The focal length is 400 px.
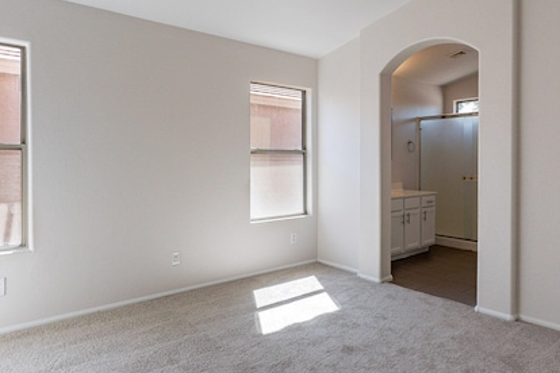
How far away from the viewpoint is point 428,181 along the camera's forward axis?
21.3 ft

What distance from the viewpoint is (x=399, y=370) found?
2.52m

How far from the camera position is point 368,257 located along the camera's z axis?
4.33 m

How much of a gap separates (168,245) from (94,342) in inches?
44.2

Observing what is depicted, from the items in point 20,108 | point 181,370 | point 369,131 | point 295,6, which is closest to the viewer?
point 181,370

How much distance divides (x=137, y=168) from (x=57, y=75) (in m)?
0.98

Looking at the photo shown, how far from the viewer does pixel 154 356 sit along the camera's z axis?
8.81 feet

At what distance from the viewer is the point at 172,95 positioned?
3710mm

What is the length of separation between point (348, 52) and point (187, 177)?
7.57ft

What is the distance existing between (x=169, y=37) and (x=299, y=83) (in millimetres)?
1666

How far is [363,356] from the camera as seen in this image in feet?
8.86

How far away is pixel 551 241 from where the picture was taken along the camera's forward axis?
317 centimetres

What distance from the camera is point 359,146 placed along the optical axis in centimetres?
443

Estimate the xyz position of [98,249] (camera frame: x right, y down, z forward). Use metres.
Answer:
(-1.54, 0.53, 3.38)

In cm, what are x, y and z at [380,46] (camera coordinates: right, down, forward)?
(102, -143, 405)

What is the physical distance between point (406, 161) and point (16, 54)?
207 inches

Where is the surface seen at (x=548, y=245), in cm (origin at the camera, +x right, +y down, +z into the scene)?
(206, 44, 318)

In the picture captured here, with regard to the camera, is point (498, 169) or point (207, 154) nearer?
point (498, 169)

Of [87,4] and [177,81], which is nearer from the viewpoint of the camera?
[87,4]

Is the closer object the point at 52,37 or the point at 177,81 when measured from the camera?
the point at 52,37

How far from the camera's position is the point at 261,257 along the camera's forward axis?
4.53 m

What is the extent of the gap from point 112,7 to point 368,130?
8.83ft

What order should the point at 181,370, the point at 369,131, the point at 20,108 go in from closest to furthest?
1. the point at 181,370
2. the point at 20,108
3. the point at 369,131
